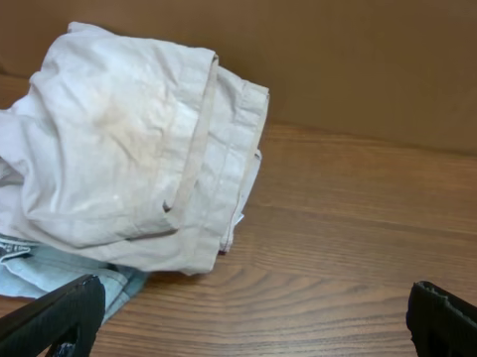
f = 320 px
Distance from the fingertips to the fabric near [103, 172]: 10 inches.
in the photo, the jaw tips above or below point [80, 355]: Above.
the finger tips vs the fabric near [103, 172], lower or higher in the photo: Lower.
